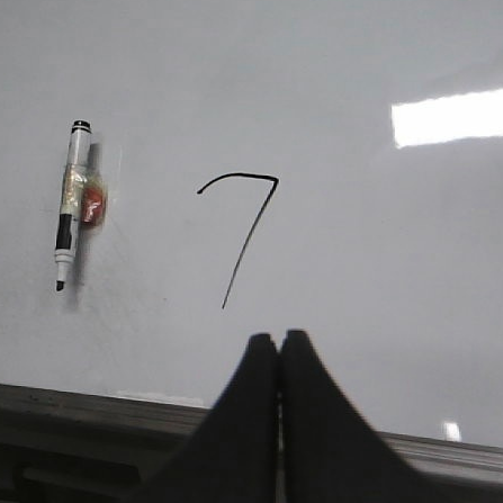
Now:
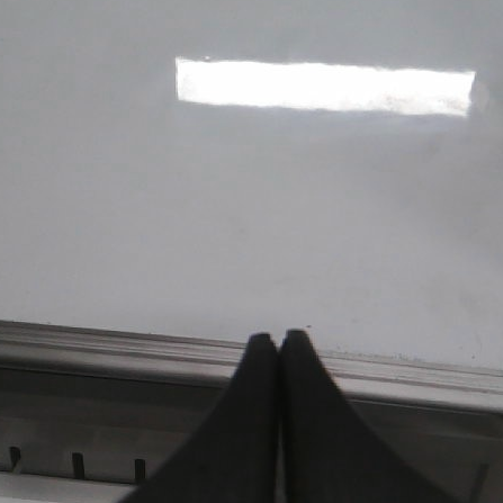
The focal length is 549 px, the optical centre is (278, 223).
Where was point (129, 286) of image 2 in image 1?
[421, 394]
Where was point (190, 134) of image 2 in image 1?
[456, 245]
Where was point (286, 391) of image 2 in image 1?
on the gripper
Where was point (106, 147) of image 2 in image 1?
[381, 266]
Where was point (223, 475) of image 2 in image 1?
on the gripper
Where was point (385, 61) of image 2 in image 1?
out of view
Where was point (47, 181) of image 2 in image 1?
[337, 300]
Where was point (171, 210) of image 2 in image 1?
[449, 321]
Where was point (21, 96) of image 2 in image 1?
[307, 228]
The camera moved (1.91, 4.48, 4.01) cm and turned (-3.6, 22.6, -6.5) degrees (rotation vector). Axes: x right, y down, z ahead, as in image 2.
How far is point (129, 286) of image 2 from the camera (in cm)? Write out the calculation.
In image 1: (421, 394)
Lens distortion: small
With the camera's turn undone = (421, 394) rotated by (3.6, -22.6, 6.5) degrees = (183, 356)
Shift in y = 356 - 286 = 70 px
Pixels from centre = 356 - 223 = 133 px
Depth = (focal length * move down - pixels from centre * move ahead) / shift = (549 * 4.48 - 133 * 4.01) / 70 = (2459.52 - 533.33) / 70 = 1926.19 / 70 = 27.5 cm
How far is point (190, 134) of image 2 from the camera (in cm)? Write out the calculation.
In image 1: (456, 245)
Lens distortion: small
With the camera's turn undone = (456, 245) rotated by (3.6, -22.6, 6.5) degrees = (232, 217)
Shift in y = 217 - 134 = 83 px
Pixels from centre = 217 - 223 = -6 px
Depth = (focal length * move down - pixels from centre * move ahead) / shift = (549 * 4.48 - (-6) * 4.01) / 83 = (2459.52 - (-24.06)) / 83 = 2483.58 / 83 = 29.9 cm
